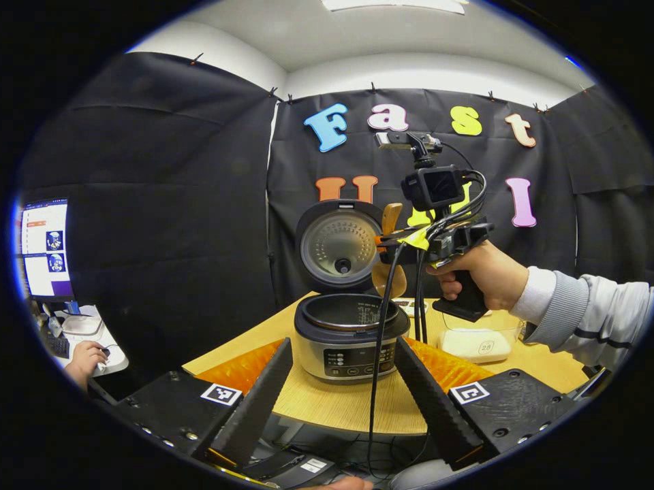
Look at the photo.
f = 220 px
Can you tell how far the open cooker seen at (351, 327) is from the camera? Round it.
Roughly 13 inches
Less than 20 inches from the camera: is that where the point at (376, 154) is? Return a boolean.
False
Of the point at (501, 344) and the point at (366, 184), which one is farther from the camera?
The point at (366, 184)
